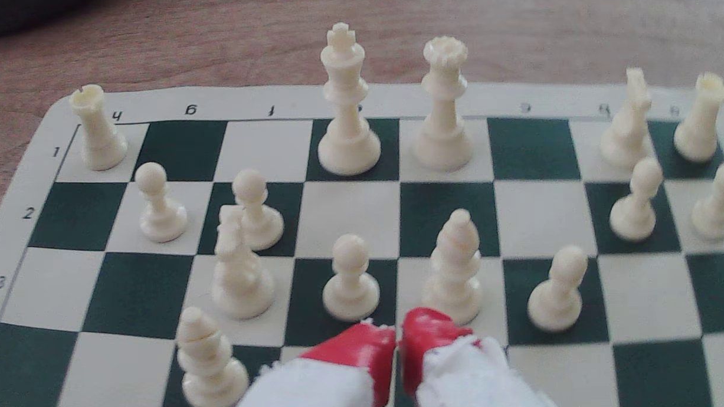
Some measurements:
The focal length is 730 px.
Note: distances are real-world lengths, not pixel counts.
Operator: distance the spot at pixel [468, 105] and the spot at pixel [616, 75]
A rough figure will do. Answer in a sentence.
Robot: The distance separating the spot at pixel [468, 105] and the spot at pixel [616, 75] is roughly 8 centimetres.
Operator: How far is the spot at pixel [616, 75] from where the picture was taken? A rough figure will do. Answer in a sentence.
Robot: Seen from the camera, the spot at pixel [616, 75] lies at a depth of 33 centimetres.
Operator: farther from camera: the spot at pixel [225, 353] than the spot at pixel [642, 62]? Yes or no?
Robot: No
Operator: What distance separates the spot at pixel [468, 105] from the camera? A rough figure will do. Answer in a sentence.
Robot: In this image, the depth of the spot at pixel [468, 105] is roughly 31 centimetres.
Operator: Where along the depth axis is the spot at pixel [10, 100], counting from the camera? A rough figure will do. Answer in a sentence.
Robot: In camera coordinates, the spot at pixel [10, 100] has a depth of 33 centimetres.
Operator: Give the 3D distance separating the spot at pixel [10, 100] and the spot at pixel [642, 62]. A rough figure will do. Answer in a sentence.
Robot: The straight-line distance between the spot at pixel [10, 100] and the spot at pixel [642, 62] is 32 centimetres.
Operator: Distance, the spot at pixel [225, 353] to the spot at pixel [560, 61]? A rough figure will do. Answer in a sentence.
Robot: From the spot at pixel [225, 353] to the spot at pixel [560, 61] it is 22 centimetres.
Operator: The spot at pixel [560, 61] is how far from the camera? A rough figure will do. Answer in a sentence.
Robot: The spot at pixel [560, 61] has a depth from the camera of 34 centimetres.
